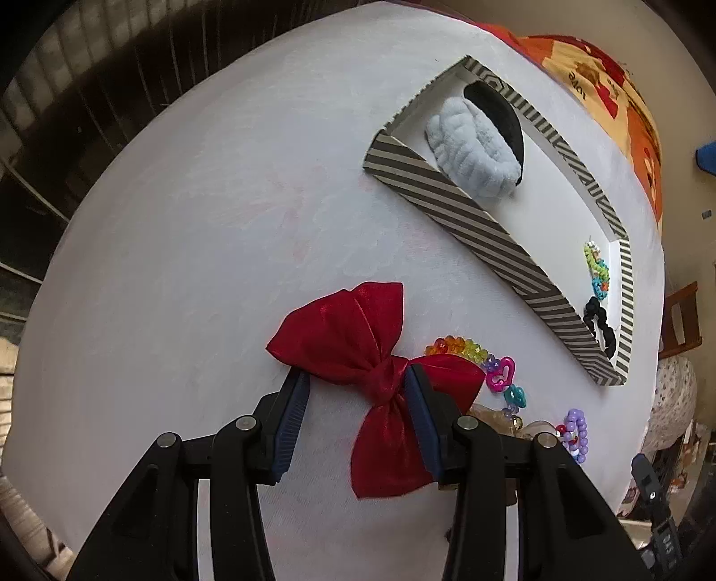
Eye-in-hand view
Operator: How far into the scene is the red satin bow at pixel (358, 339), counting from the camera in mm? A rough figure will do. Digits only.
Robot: 117
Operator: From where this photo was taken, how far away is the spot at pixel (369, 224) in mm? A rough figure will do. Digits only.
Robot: 154
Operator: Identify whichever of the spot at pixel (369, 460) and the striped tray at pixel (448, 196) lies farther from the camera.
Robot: striped tray at pixel (448, 196)
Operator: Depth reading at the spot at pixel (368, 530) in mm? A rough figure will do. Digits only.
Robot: 121
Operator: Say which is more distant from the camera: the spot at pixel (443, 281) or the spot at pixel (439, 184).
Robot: spot at pixel (443, 281)
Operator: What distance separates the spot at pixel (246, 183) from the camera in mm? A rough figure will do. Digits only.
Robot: 136
